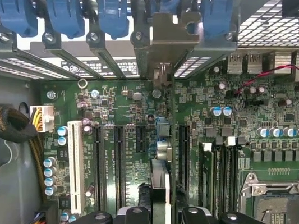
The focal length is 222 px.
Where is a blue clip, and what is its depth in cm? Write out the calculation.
Location: (64, 12)
Edges: (50, 19), (82, 12)
Size in the image = sqrt((82 - 50)^2 + (19 - 12)^2) = 33 px
Real size: about 1.3 cm
Depth = focal length * real size / size in the image = 222 * 1.3 / 33 = 8.7 cm
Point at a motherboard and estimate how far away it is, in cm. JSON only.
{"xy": [137, 105], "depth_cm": 21.1}
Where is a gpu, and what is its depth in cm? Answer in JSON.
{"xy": [160, 183], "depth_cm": 13.5}
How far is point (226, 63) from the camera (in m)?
0.195
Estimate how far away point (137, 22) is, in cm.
9.8
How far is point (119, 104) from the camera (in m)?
0.210
